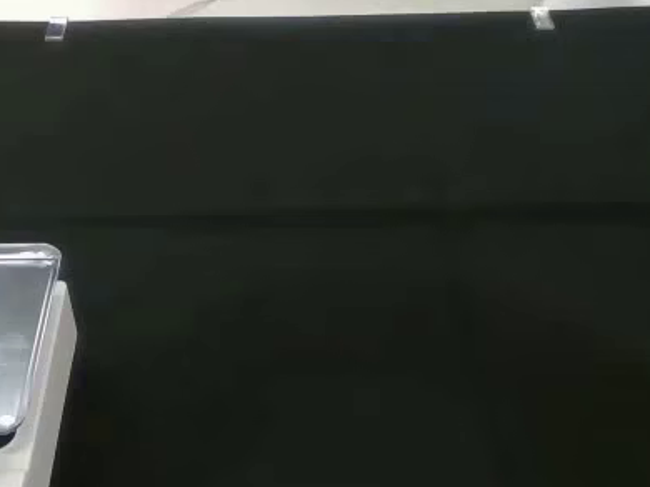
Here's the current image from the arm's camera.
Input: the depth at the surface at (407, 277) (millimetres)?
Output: 755 millimetres
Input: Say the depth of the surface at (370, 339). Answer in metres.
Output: 0.706 metres
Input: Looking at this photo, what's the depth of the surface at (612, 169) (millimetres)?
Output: 867 millimetres
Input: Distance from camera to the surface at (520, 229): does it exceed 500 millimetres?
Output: yes
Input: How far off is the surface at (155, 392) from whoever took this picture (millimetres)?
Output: 662 millimetres
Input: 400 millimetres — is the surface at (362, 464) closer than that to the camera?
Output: no
